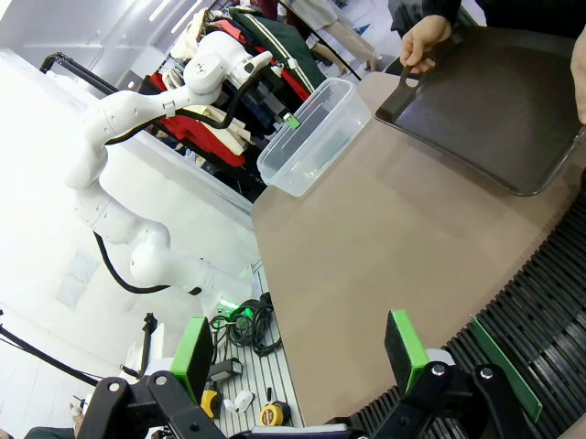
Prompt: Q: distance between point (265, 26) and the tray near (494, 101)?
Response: roughly 151.7 cm

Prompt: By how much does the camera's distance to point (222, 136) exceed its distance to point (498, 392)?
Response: roughly 191.5 cm

